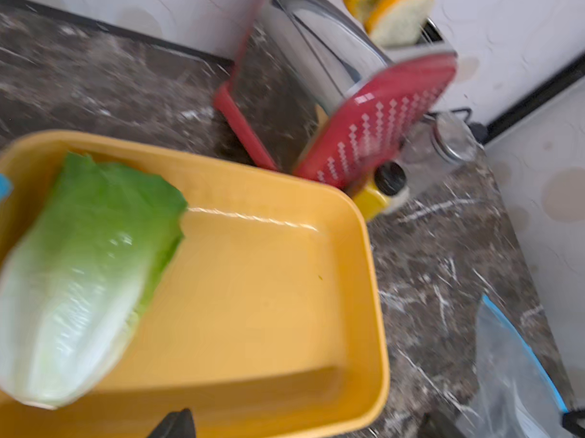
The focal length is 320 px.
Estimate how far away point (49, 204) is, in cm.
24.0
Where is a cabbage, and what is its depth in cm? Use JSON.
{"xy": [80, 273], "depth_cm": 22.9}
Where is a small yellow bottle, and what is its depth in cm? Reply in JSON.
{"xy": [382, 185], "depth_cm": 39.7}
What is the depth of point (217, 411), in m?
0.316
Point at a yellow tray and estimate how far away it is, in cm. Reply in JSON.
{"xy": [257, 345], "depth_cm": 35.6}
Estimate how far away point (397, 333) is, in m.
0.457
